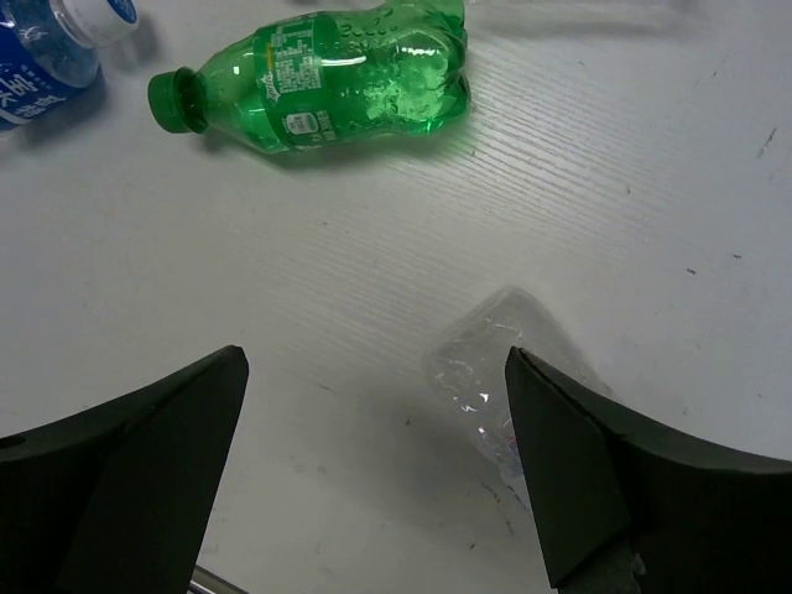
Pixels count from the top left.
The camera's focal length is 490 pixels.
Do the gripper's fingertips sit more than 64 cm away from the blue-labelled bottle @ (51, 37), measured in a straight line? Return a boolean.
False

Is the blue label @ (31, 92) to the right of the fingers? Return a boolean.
False

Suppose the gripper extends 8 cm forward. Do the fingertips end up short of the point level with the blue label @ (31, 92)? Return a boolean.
True

